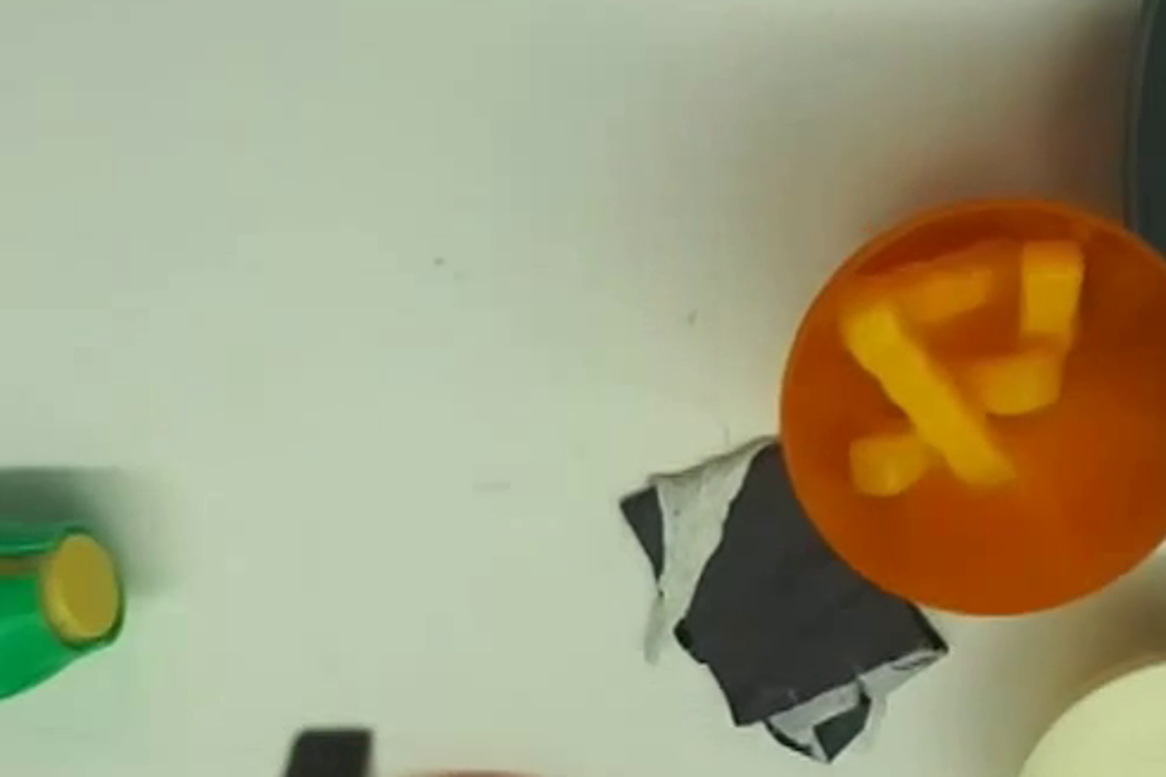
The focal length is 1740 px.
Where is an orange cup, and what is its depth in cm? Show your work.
Pixel: (1015, 547)
Edge pixels: (1000, 200), (1000, 614)
Apparent size = 614 - 200 = 414 px
Actual size ~ 7.8 cm
Distance from the camera = focal length * actual size / apparent size = 1740 * 7.8 / 414 = 32.8 cm
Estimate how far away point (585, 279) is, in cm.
40.1
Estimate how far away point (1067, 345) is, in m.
0.33
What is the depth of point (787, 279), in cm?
39.4
